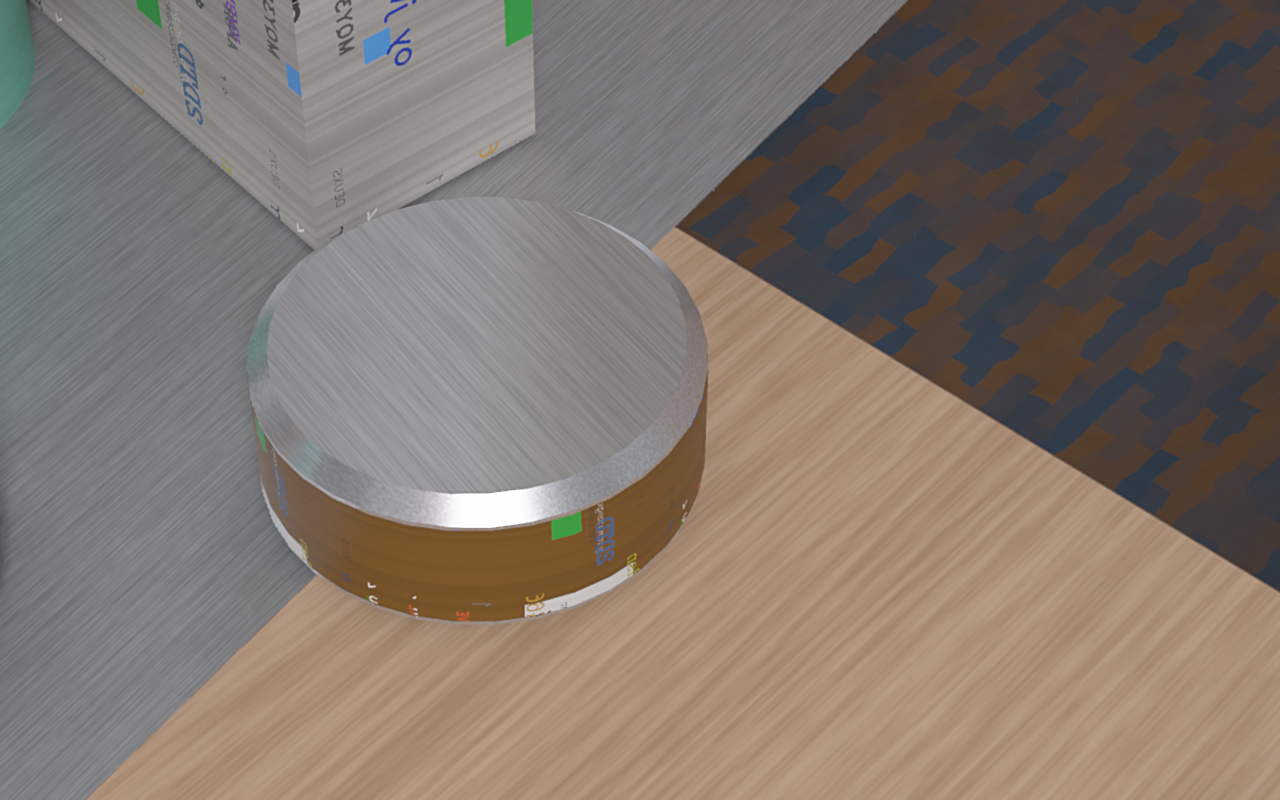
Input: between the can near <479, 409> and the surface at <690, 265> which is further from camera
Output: the surface at <690, 265>
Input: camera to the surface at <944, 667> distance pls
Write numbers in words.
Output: fifty centimetres
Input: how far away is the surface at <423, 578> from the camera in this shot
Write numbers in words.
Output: forty-nine centimetres
